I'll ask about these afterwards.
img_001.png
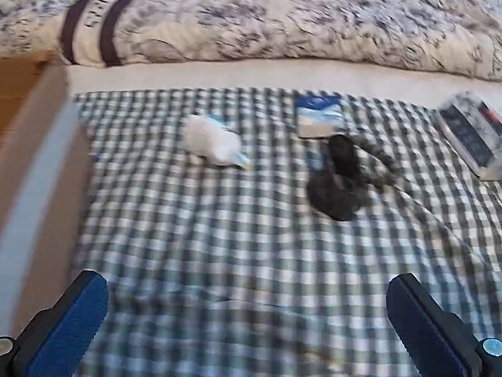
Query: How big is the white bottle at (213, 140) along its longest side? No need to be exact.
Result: 8 centimeters.
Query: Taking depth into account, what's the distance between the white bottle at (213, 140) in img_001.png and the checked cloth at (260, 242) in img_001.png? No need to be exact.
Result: 11 centimeters.
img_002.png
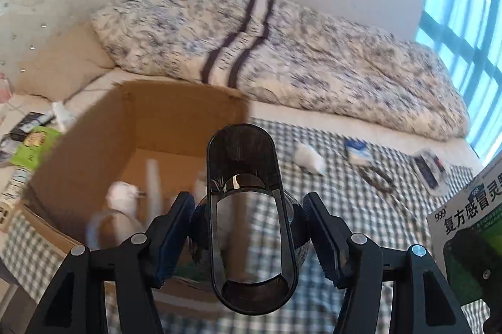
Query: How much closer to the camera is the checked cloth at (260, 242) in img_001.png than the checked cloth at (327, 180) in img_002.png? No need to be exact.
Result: 10 centimeters.
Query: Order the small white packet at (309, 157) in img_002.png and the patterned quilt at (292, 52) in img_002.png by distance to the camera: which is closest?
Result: The small white packet.
